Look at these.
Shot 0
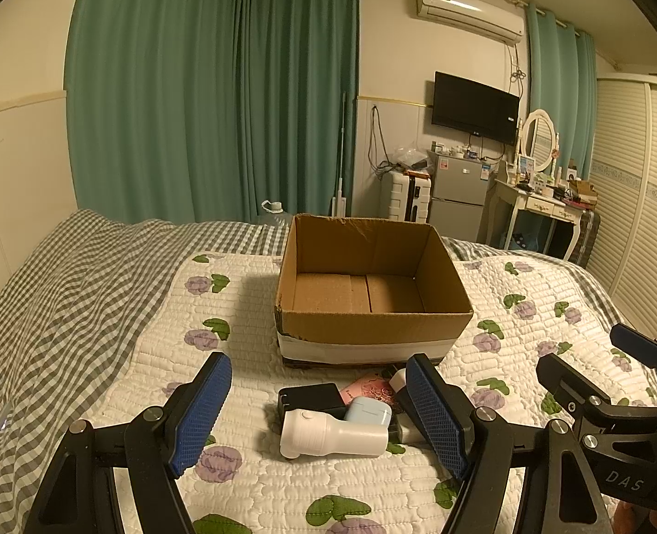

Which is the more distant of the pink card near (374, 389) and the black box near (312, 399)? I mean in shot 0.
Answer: pink card
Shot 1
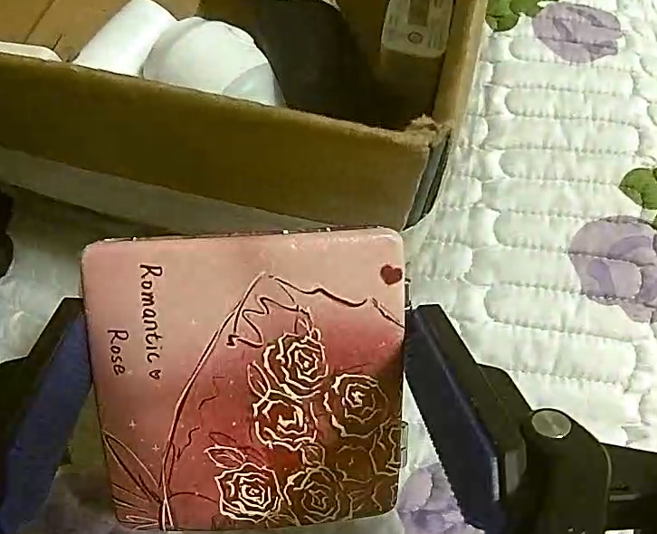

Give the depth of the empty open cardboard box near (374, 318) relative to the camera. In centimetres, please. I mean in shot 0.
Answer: 27.3
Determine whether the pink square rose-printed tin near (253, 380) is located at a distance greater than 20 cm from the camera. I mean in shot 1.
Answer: No
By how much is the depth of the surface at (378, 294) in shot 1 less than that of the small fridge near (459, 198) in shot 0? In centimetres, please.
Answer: 162.1
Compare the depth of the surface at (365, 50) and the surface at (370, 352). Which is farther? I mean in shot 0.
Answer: surface at (365, 50)
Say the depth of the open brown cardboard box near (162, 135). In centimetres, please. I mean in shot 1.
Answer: 11.8
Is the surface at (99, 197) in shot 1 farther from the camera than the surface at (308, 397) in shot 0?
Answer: No
